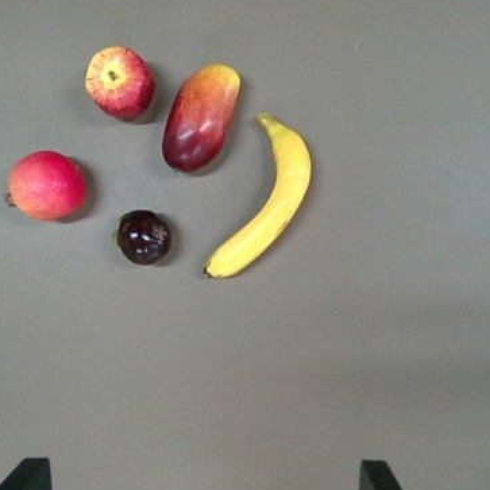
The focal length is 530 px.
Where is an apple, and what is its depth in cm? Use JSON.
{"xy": [122, 81], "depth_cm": 53.8}
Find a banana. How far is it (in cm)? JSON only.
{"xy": [285, 196], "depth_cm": 56.2}
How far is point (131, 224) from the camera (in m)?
0.563
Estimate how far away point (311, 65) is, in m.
0.586
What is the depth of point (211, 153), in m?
0.564
